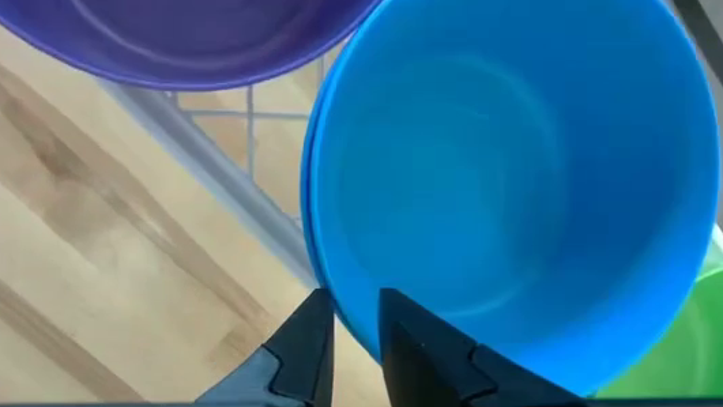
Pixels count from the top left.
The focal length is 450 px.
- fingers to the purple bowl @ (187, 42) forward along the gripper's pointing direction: 5.8 cm.
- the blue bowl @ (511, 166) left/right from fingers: Right: 5.3 cm.
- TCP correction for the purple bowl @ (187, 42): Left: 5.5 cm, up: 6.4 cm.
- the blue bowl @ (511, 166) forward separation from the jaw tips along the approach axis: 5.5 cm.
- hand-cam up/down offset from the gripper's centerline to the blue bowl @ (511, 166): Up: 2.5 cm.
